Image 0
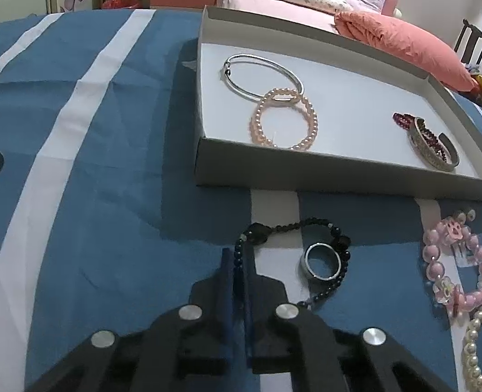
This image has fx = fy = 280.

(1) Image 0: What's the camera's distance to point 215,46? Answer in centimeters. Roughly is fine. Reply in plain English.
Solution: The distance from the camera to point 215,46 is 25 centimetres.
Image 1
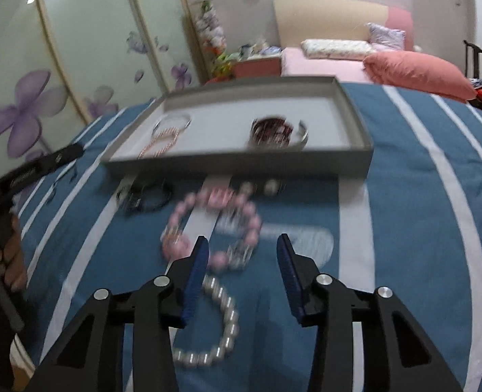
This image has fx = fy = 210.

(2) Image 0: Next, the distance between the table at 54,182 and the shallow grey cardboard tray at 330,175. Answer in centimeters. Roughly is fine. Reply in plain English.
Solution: The direct distance between the table at 54,182 and the shallow grey cardboard tray at 330,175 works out to 15 centimetres.
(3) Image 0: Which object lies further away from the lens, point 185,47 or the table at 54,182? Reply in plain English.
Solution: Of the pair point 185,47 and the table at 54,182, the one farther out is point 185,47.
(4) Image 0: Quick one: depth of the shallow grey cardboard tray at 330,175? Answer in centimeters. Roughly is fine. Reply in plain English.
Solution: Along the camera's viewing axis, the shallow grey cardboard tray at 330,175 is 15 centimetres out.
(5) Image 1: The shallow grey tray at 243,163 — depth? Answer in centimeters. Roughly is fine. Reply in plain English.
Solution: The depth of the shallow grey tray at 243,163 is 19 centimetres.
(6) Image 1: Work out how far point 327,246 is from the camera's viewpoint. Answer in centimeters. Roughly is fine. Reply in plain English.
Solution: The distance from the camera to point 327,246 comes out to 14 centimetres.
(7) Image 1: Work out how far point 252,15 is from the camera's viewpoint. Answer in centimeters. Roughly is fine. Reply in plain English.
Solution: From the lens, point 252,15 is about 151 centimetres away.
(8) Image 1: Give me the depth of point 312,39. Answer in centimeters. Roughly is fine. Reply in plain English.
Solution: Looking through the camera, point 312,39 is about 150 centimetres away.
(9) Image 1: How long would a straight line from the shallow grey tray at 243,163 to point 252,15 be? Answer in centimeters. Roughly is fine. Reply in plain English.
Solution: The shallow grey tray at 243,163 and point 252,15 sit about 221 centimetres from each other.
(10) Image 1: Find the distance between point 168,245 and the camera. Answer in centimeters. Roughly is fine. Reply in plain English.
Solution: Looking through the camera, point 168,245 is about 16 centimetres away.
